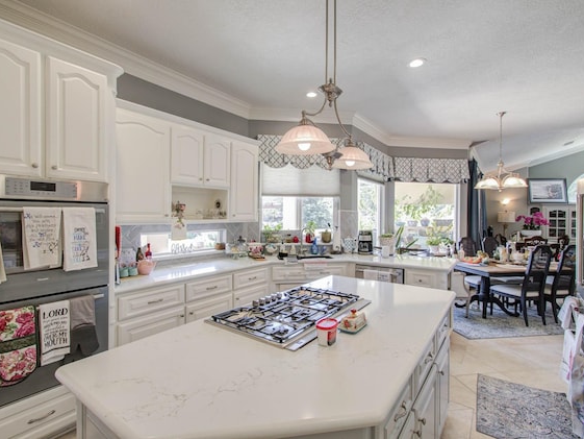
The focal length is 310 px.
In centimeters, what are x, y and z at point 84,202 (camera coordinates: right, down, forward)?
(-133, -11, 194)

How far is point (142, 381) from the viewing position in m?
1.03

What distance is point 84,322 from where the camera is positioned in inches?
74.3

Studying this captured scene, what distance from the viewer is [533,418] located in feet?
7.75

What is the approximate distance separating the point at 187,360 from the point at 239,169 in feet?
8.81

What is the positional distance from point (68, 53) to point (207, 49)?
43.2 inches

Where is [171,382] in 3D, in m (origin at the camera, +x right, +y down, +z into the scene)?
(-0.41, 0.54, 1.03)

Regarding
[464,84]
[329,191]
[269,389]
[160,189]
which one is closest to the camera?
[269,389]

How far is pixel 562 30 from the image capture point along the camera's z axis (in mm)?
2415

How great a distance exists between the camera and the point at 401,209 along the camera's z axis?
585 centimetres

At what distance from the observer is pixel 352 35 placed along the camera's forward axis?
242cm

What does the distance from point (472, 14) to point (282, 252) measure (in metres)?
2.81

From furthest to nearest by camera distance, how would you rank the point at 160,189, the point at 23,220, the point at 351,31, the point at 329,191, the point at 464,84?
the point at 329,191 → the point at 464,84 → the point at 160,189 → the point at 351,31 → the point at 23,220

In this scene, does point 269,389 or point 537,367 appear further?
point 537,367

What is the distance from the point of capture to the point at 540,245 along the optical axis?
163 inches

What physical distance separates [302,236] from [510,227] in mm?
7687

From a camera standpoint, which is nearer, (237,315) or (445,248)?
(237,315)

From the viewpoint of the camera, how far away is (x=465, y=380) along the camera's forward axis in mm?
2879

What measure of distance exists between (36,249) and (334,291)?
1802 millimetres

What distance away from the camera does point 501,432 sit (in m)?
2.20

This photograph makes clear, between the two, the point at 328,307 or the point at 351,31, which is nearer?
the point at 328,307

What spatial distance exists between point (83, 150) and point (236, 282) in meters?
1.81

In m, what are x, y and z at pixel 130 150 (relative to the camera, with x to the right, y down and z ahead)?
(-1.36, -0.58, 2.57)
